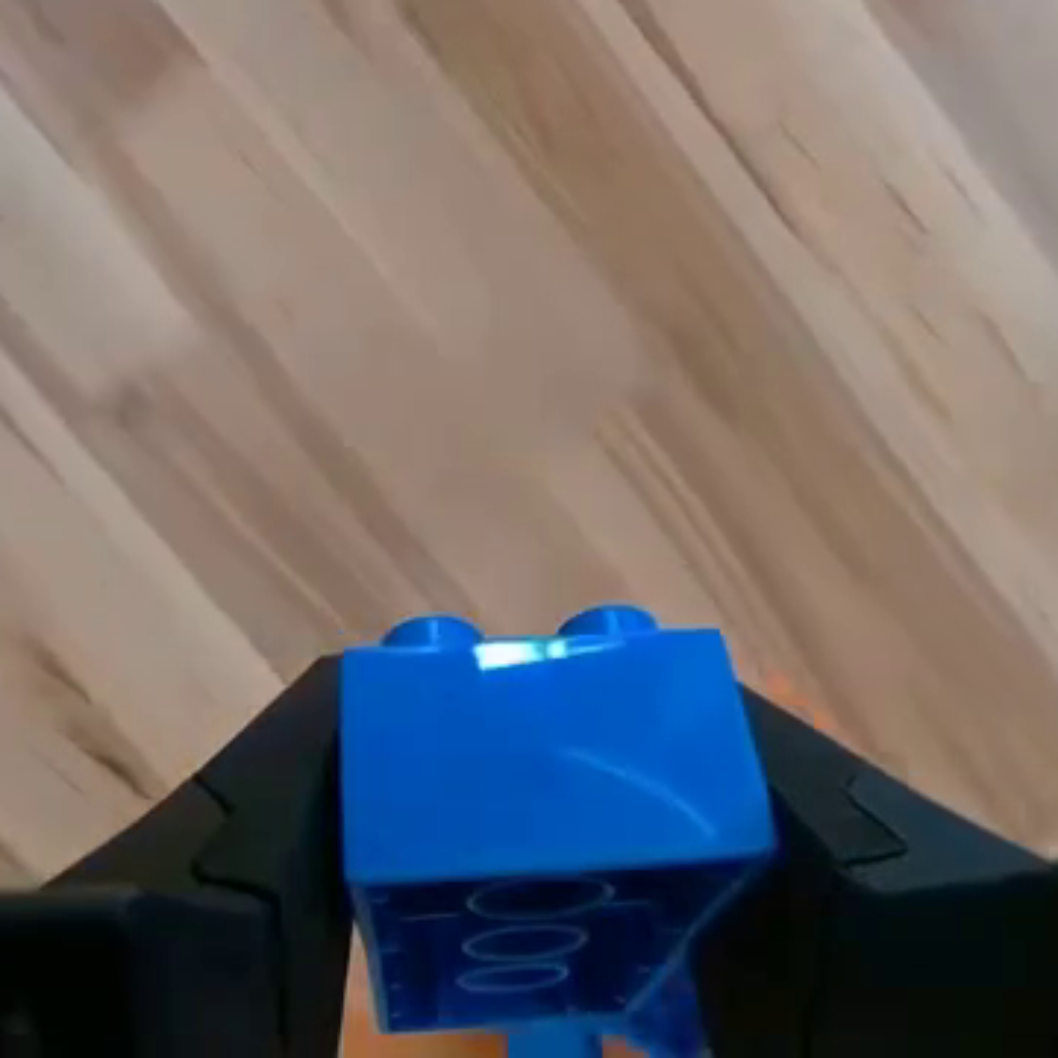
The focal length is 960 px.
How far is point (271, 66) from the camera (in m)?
0.24
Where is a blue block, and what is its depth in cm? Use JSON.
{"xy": [553, 792], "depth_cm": 7.1}
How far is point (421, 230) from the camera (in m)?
0.24
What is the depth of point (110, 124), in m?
0.24
